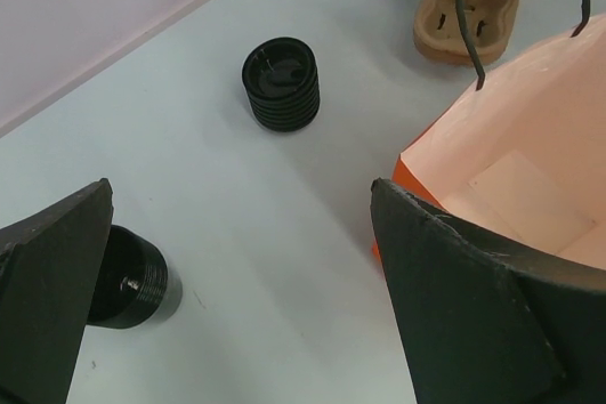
### Please report the left/right offset of the small black ribbed cup at column 280, row 78 from the gripper. (Unit: centimetres)
4.6 right

### How far does the hand need to go straight ahead to be even with the small black ribbed cup at column 280, row 78? (Unit: centimetres) Leave out the unit.
32.4

